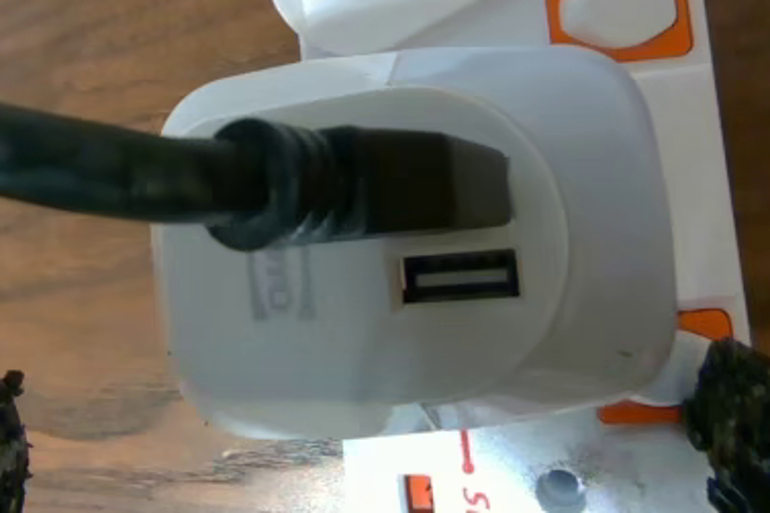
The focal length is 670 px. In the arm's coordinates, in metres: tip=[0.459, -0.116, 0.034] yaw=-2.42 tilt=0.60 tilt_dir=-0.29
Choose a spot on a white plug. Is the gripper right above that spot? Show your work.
White plug: pixel (454, 330)
Where the gripper would land: (335, 426)
Error right in the picture ≈ 0.020 m
Error up in the picture ≈ 0.016 m
Picture right, in the arm's axes = (cos(yaw), sin(yaw)) = (cos(-2.42), sin(-2.42)) = (-0.751, -0.661)
Picture up, in the arm's axes = (-sin(yaw), cos(yaw)) = (0.661, -0.751)
Move = error right · picture right + error up · picture up = 0.020 · (-0.751, -0.661) + 0.016 · (0.661, -0.751) = (-0.004, -0.025) m
New position = tip + move = (0.459, -0.116) + (-0.004, -0.025) = (0.455, -0.141) m
Distance to move = √((-0.004)² + (-0.025)²) = 0.025 m
Lined up (within 0.02 m)? 0.025 ≥ 0.02, so no
